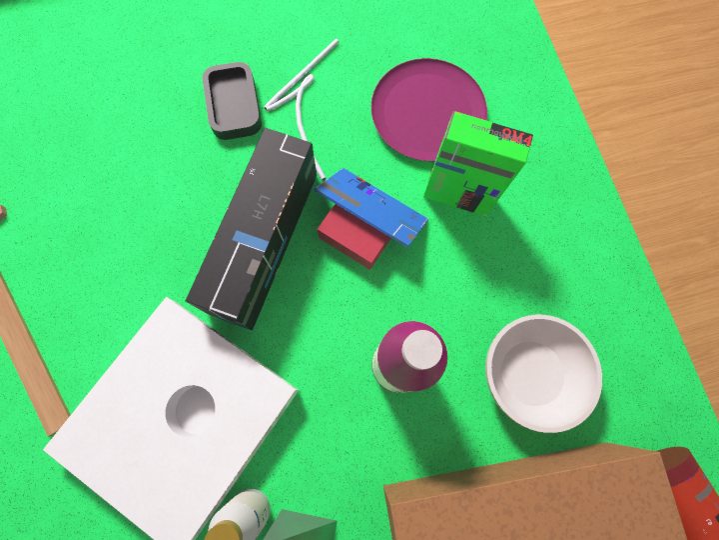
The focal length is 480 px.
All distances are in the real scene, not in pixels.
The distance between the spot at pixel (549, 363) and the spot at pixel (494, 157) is 25.0 cm.
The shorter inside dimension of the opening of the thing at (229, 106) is 5.0 cm.
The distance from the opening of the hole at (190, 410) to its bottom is 3.1 cm.
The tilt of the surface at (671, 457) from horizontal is 90°.
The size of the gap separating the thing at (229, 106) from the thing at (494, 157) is 23.4 cm.
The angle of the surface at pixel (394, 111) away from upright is 90°.
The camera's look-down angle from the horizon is 75°.
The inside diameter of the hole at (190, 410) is 5.3 cm.
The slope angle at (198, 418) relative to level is 0°.
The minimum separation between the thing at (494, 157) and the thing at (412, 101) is 1.3 cm.
